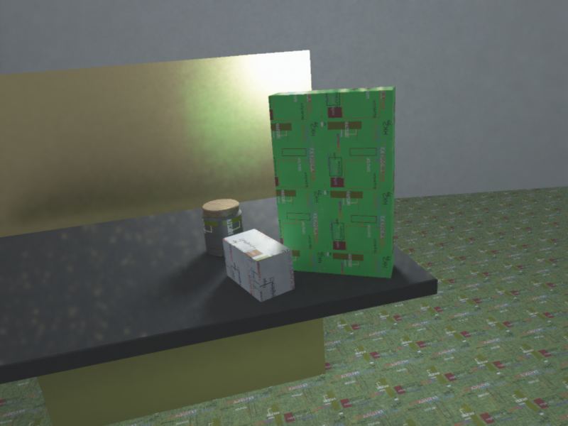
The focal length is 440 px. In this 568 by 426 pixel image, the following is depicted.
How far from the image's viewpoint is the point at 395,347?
5.756ft

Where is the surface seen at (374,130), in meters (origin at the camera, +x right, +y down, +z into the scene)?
(0.138, -0.125, 0.678)

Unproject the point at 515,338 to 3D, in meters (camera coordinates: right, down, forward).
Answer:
(0.915, 0.495, 1.753)

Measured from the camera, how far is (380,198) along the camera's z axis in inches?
28.03

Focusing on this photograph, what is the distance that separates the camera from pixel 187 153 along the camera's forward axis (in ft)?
4.163

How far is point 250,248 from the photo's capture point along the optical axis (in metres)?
0.734

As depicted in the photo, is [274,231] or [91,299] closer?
[91,299]

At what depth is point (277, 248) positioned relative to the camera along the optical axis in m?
0.727

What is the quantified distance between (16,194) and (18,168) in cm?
7.1

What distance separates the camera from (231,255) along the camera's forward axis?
76.9 cm

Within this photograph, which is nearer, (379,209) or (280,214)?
(379,209)

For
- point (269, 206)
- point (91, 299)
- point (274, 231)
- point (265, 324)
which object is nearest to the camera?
point (265, 324)

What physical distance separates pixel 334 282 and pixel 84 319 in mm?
408

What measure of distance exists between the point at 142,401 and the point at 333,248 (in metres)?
1.078

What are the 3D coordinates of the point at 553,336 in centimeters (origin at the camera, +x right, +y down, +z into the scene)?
(106.0, 48.5, 174.8)

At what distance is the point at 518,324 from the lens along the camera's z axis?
1.833 metres

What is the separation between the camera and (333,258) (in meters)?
0.775

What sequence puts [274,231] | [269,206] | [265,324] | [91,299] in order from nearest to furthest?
1. [265,324]
2. [91,299]
3. [274,231]
4. [269,206]

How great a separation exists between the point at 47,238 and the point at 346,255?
73.3cm

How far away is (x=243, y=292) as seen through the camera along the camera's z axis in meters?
0.748

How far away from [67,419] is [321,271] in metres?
1.160

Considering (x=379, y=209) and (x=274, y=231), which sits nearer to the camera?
(x=379, y=209)

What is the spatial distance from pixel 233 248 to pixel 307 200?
0.492 feet
